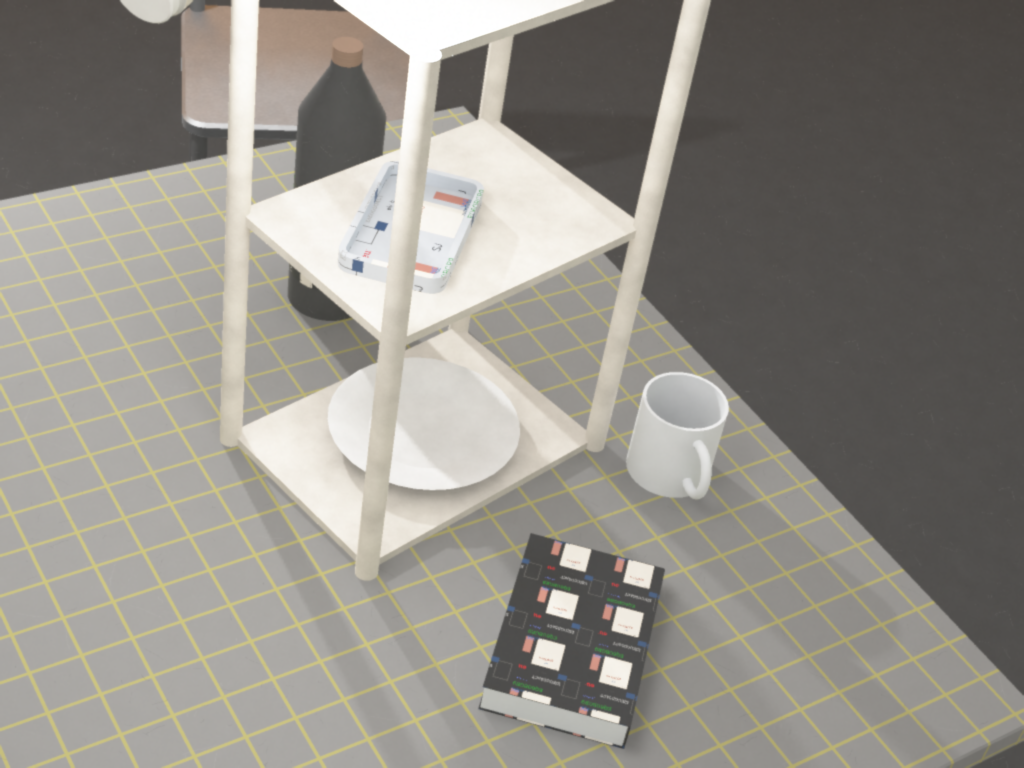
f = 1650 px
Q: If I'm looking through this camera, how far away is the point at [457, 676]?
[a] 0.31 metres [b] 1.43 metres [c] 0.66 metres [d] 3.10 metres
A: b
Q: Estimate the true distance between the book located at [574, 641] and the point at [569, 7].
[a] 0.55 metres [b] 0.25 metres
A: a
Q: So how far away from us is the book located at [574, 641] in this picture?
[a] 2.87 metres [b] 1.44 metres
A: b
